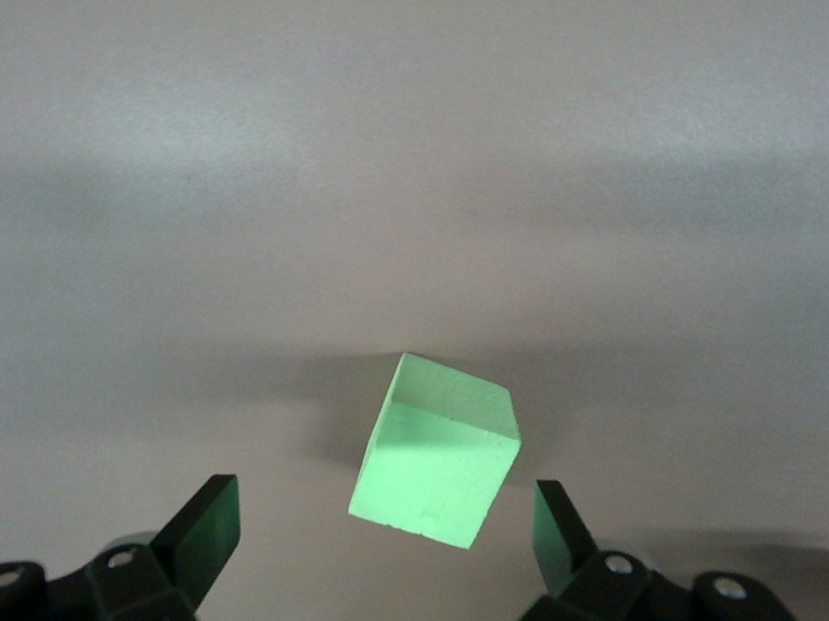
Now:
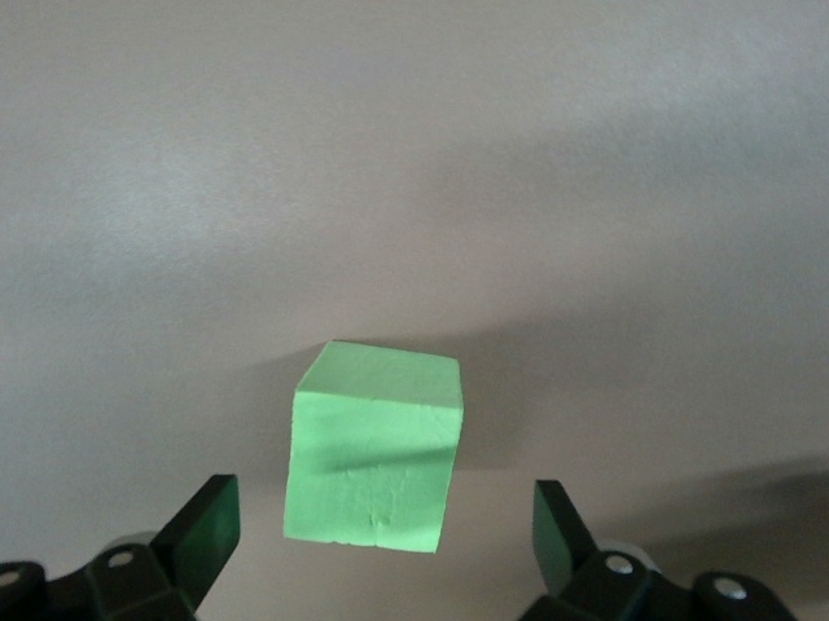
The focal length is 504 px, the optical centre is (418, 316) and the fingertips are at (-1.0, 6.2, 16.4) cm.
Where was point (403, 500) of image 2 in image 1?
[455, 502]
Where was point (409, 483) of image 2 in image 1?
[464, 490]
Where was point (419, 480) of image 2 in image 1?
[472, 490]
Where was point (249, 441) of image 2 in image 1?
[324, 425]
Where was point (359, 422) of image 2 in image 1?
[435, 435]
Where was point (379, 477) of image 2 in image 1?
[440, 480]
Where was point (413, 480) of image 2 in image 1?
[467, 489]
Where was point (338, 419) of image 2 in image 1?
[419, 429]
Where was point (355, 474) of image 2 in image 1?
[421, 474]
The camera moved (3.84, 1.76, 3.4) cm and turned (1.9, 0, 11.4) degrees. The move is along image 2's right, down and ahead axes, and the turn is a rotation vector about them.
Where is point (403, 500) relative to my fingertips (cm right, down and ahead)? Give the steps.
Match in image 1: (455, 502)
Lens distortion: small
With the camera's turn undone = (455, 502) rotated by (-1.9, 0, -11.4) degrees = (494, 510)
Shift in x = 494 − 403 = 91 px
Pixels from centre = 494 − 418 = 76 px
Depth = (focal length × move right − pixels from centre × move ahead) ÷ shift = (504 × 3.84 − 76 × 3.4) ÷ 91 = (1935.36 − 258.4) ÷ 91 = 1676.96 ÷ 91 = 18.4 cm
Right of the camera = (x − centre x) × depth ÷ focal length = (403 − 418) × 18.4 ÷ 504 = -0.5 cm
Down from the camera = (y − centre y) × depth ÷ focal length = (500 − 316) × 18.4 ÷ 504 = 6.7 cm
From the fingertips = (right, down, depth) − fingertips = (-0.5, 6.7, 18.4) − (-1.0, 6.2, 16.4) = (0.5, 0.5, 2.0) cm
Between the fingers? no
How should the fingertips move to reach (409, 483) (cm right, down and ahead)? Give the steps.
Match in image 1: (464, 490)
Lens distortion: small
With the camera's turn undone = (464, 490) rotated by (-1.9, 0, -11.4) degrees = (500, 496)
Shift in x = 500 − 409 = 91 px
Pixels from centre = 500 − 418 = 82 px
Depth = (focal length × move right − pixels from centre × move ahead) ÷ shift = (504 × 3.84 − 82 × 3.4) ÷ 91 = (1935.36 − 278.8) ÷ 91 = 1656.56 ÷ 91 = 18.2 cm
Right of the camera = (x − centre x) × depth ÷ focal length = (409 − 418) × 18.2 ÷ 504 = -0.3 cm
Down from the camera = (y − centre y) × depth ÷ focal length = (483 − 316) × 18.2 ÷ 504 = 6.0 cm
From the fingertips = (right, down, depth) − fingertips = (-0.3, 6.0, 18.2) − (-1.0, 6.2, 16.4) = (0.7, -0.2, 1.8) cm
Between the fingers? no
